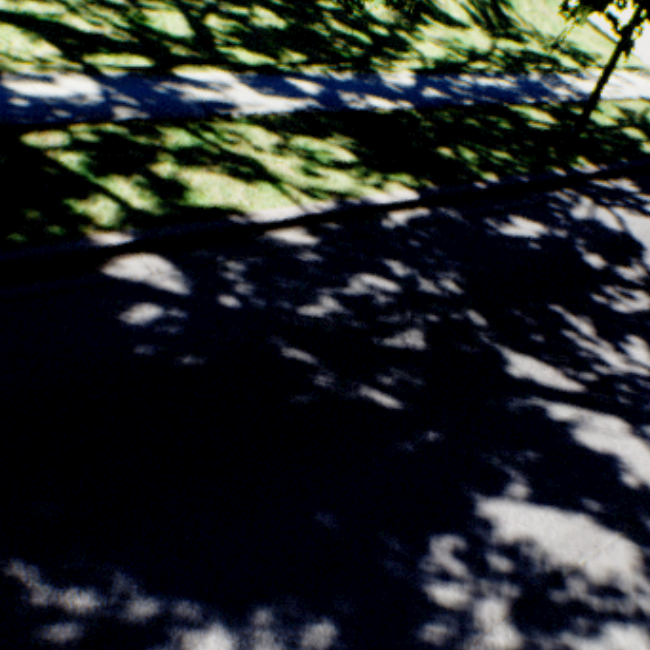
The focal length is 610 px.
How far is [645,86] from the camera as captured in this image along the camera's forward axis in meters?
13.7

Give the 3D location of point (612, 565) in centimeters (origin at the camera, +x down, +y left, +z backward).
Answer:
(183, -219, -429)

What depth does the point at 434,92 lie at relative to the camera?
408 inches

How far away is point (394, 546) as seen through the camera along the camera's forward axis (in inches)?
160

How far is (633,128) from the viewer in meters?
11.5

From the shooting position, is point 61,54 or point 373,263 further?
point 61,54

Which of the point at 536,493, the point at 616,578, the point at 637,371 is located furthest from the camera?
the point at 637,371

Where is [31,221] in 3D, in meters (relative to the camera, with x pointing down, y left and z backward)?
(-0.86, 2.55, -5.68)

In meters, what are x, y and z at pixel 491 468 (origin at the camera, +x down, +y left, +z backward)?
(1.18, -1.36, -4.76)

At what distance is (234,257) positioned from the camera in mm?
6129

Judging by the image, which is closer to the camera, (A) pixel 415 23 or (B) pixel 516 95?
(B) pixel 516 95

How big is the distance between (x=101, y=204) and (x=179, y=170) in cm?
107

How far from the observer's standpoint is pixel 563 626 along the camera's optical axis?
384cm

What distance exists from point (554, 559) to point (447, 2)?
1311 centimetres

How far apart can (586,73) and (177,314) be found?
11.7 metres

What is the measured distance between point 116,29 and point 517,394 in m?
7.66

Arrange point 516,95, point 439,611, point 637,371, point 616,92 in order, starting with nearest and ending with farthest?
point 439,611 → point 637,371 → point 516,95 → point 616,92

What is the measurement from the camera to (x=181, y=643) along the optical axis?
10.9 ft

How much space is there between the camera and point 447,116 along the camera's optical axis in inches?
382

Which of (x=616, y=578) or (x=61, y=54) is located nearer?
(x=616, y=578)

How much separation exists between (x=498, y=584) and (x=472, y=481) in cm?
85

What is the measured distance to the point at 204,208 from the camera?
21.1ft

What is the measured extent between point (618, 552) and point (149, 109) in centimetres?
690
